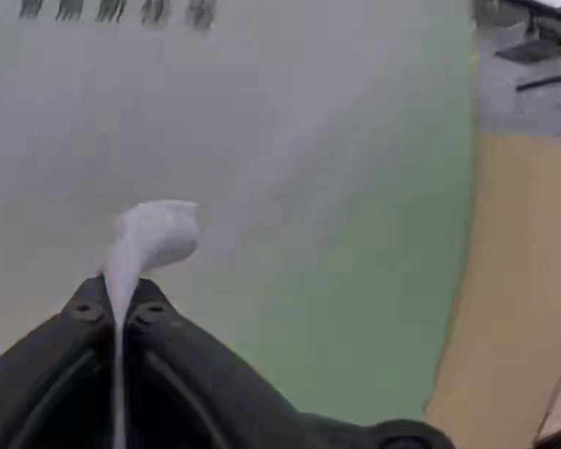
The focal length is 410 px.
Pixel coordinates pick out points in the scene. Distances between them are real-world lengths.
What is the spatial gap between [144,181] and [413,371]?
48.6 centimetres

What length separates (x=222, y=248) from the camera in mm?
531

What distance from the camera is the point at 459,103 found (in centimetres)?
58.5

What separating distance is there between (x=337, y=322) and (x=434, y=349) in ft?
0.592

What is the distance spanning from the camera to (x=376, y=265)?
1.899ft

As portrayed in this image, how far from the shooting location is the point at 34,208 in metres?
0.471

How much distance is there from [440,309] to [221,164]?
1.286 feet

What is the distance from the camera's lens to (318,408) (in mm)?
587

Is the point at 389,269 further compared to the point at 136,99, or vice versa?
the point at 389,269

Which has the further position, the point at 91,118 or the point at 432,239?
the point at 432,239

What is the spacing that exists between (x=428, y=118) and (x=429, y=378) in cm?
38.4

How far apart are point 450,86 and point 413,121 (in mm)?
88

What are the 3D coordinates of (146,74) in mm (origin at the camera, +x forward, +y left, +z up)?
(486, 168, 192)

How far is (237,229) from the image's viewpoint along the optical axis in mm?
533

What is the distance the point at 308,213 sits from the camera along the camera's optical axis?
551 millimetres

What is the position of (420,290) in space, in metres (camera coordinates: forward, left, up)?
(0.599, -0.206, -0.100)

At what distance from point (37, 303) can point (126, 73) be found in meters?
0.335

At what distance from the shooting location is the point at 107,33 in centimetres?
46.8

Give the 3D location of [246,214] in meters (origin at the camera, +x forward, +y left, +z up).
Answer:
(0.533, 0.043, 0.013)

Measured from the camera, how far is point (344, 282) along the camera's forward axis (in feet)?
1.877
